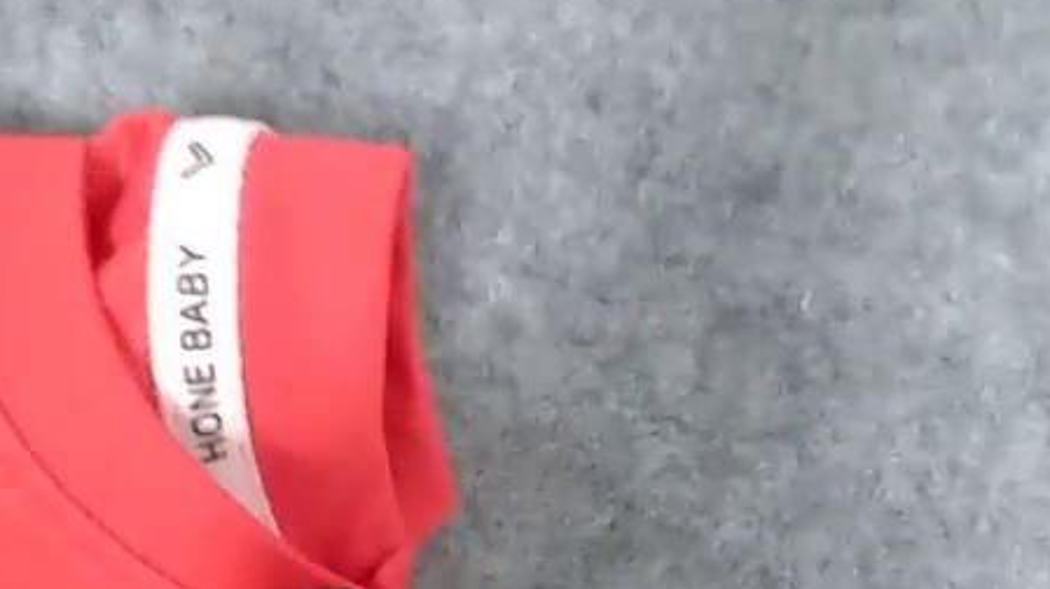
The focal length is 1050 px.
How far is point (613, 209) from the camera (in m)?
0.164
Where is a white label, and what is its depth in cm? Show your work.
Location: (204, 157)
Edges: (201, 117), (214, 477)
Span in the image = sqrt((214 - 201)^2 + (477 - 117)^2) = 360 px
Real span ≈ 4.6 cm
Distance = focal length * real span / span in the image = 1050 * 4.6 / 360 = 13.4 cm
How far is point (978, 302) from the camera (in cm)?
17.8
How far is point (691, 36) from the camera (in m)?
0.165
